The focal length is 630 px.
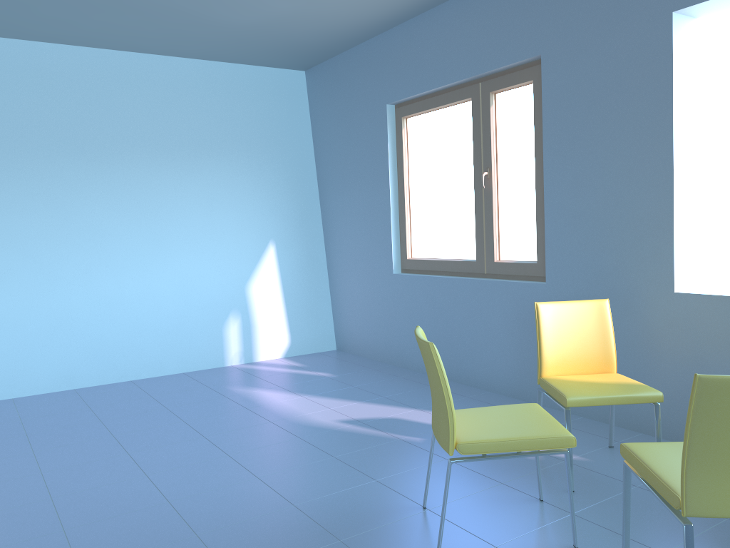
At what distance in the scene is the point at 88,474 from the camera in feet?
9.49

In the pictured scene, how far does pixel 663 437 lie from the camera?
9.95 ft

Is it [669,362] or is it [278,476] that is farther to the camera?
[669,362]

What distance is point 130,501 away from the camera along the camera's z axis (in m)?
2.57

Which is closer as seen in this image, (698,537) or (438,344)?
(698,537)

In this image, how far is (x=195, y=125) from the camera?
16.8ft

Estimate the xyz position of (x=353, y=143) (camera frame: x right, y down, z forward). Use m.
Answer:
(-0.09, -1.06, 5.12)

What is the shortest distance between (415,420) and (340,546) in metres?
1.40

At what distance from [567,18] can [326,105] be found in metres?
2.54

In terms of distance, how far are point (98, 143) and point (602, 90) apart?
139 inches

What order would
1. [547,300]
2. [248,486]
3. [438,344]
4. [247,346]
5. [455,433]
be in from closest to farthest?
[455,433], [248,486], [547,300], [438,344], [247,346]

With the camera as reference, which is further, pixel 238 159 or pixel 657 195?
pixel 238 159

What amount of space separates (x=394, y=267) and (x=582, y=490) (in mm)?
2552

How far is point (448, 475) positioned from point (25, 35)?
4211 mm

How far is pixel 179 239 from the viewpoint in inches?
195

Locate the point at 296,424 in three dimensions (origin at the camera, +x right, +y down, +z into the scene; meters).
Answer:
(-0.38, 0.83, 3.51)

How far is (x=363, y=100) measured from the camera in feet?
16.3

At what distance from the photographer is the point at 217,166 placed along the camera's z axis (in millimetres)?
5180

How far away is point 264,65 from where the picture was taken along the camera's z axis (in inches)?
215

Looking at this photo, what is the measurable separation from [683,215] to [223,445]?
2.50 m

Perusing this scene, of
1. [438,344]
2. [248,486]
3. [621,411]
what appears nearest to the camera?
[248,486]

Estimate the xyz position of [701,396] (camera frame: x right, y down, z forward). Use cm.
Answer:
(79, 29, 149)

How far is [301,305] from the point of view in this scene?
17.9 feet
